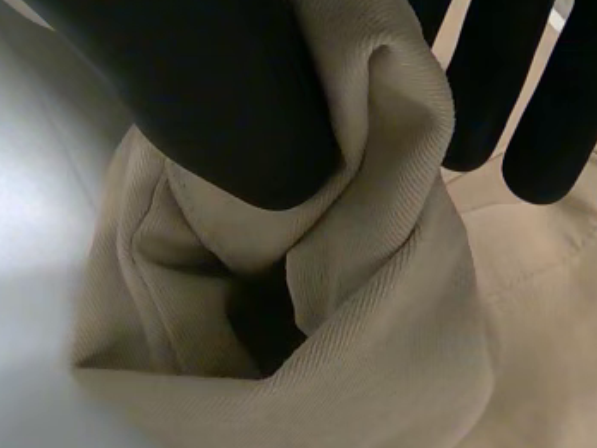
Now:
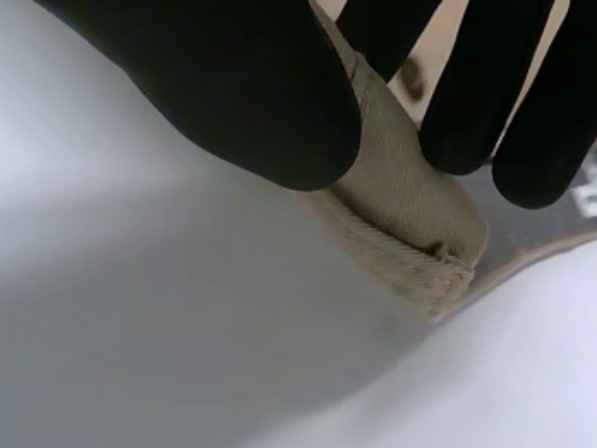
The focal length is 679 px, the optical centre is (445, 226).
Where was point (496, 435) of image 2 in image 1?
out of view
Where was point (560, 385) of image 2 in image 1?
out of view
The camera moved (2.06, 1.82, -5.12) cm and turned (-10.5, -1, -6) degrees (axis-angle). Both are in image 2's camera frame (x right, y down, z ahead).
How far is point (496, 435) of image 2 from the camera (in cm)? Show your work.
In image 1: out of view, so can't triangulate
Depth ≈ 23.1 cm
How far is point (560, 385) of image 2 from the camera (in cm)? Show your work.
In image 1: out of view, so can't triangulate
Depth ≈ 26.7 cm
